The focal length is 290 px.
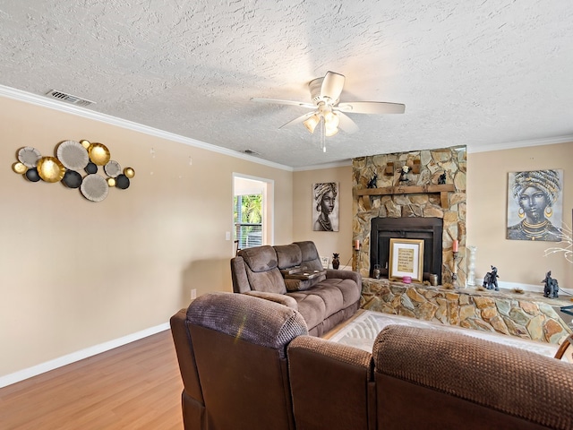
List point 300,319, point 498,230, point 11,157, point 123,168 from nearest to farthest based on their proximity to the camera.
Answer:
point 300,319 < point 11,157 < point 123,168 < point 498,230

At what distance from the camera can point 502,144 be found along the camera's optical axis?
4.00m

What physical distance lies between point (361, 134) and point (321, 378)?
10.2 feet

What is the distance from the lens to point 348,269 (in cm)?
529

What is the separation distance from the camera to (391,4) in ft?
4.68

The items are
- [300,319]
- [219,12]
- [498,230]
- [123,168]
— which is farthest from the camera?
[498,230]

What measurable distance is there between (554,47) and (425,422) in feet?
7.19

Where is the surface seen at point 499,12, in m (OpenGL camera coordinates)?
(1.05, 1.01, -1.46)

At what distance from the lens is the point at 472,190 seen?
4.24 m

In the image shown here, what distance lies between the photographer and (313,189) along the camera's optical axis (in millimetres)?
5738

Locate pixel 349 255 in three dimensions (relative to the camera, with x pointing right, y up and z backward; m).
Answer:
(1.13, -0.73, -5.30)

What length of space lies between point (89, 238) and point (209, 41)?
2.28 meters

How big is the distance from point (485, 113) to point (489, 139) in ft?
3.75

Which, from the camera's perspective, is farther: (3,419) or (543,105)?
(543,105)

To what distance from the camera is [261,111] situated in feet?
9.30

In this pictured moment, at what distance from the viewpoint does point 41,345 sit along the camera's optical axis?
2.58 m

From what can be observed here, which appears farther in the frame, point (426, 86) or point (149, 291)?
point (149, 291)

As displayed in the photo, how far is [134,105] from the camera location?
273cm

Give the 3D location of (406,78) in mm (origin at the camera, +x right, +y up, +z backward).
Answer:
(883, 1001, -2162)

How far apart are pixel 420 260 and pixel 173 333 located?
152 inches

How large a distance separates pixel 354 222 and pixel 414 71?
3159mm

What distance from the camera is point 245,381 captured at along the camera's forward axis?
1208 millimetres
